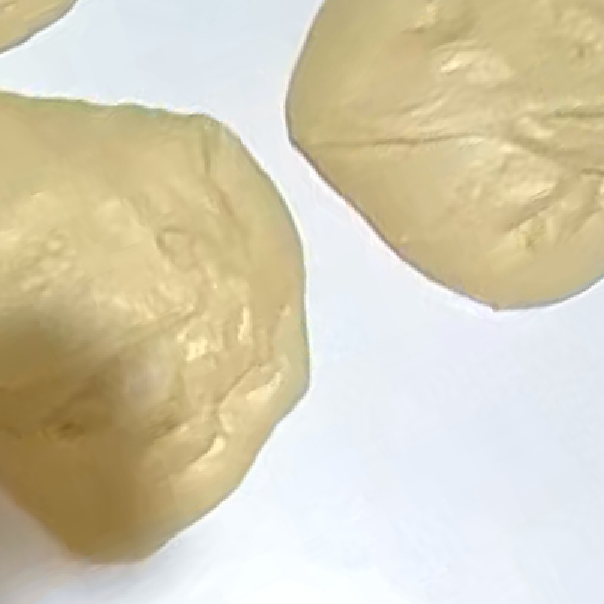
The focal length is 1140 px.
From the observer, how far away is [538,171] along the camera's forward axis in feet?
1.770

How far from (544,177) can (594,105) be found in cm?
3.9

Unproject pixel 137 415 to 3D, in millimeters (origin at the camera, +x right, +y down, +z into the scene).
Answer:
(-74, 51, 504)

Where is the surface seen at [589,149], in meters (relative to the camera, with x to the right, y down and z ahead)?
(0.132, -0.070, 0.541)

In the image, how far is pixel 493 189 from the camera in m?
0.540

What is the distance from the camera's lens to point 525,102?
0.537 meters

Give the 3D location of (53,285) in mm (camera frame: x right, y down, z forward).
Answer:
(-109, -7, 493)

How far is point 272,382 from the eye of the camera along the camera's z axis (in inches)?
20.97

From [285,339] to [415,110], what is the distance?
0.122m

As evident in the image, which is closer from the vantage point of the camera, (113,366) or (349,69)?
(113,366)

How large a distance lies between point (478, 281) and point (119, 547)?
0.704ft

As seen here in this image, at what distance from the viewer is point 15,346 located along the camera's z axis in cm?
48.9

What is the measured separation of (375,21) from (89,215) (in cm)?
17.0

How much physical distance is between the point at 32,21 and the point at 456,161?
0.227m

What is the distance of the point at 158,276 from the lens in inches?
20.00

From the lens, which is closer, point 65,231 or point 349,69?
point 65,231

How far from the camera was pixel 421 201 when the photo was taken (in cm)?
54.4

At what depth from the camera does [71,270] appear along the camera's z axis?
0.498m

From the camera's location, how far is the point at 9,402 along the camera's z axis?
49.4cm

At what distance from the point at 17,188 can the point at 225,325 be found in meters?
0.112

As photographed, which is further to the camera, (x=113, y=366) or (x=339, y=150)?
(x=339, y=150)
